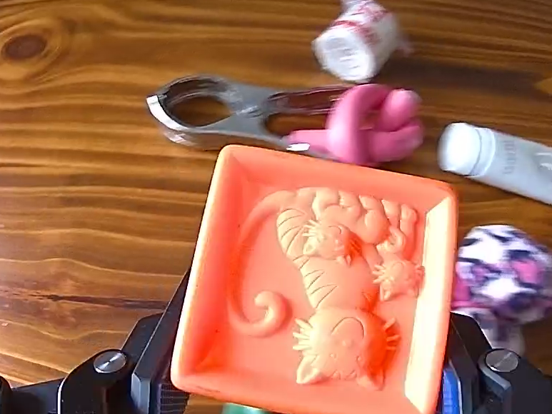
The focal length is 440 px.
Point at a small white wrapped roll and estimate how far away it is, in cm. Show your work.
Position in the image: (360, 39)
Edge pixels: (331, 23), (388, 60)
Size in the image = sqrt((388 - 331)**2 + (60 - 23)**2) = 68 px
Actual size ~ 4.1 cm
Distance = focal length * actual size / size in the image = 440 * 4.1 / 68 = 26.5 cm
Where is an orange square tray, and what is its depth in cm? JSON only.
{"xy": [320, 282], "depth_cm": 8.4}
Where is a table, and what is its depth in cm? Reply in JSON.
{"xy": [85, 3], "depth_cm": 30.2}
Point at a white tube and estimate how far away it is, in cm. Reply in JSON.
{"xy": [513, 164], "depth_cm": 23.2}
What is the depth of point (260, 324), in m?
0.08
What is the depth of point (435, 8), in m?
0.33
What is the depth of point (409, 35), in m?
0.31
